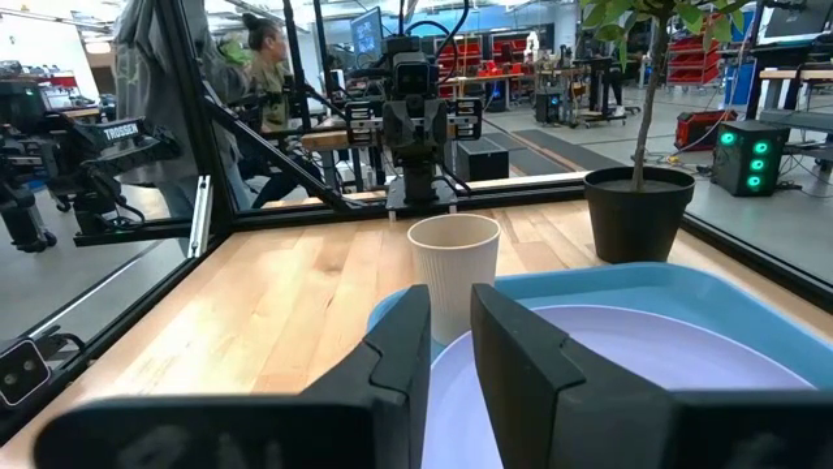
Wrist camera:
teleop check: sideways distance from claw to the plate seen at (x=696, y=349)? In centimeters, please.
21.9 cm to the right.
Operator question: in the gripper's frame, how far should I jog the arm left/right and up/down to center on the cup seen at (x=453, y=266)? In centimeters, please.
2.0 cm to the right, 8.8 cm down.
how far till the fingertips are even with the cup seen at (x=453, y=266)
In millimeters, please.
212 mm.
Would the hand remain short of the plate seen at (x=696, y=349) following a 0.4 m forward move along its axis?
No.
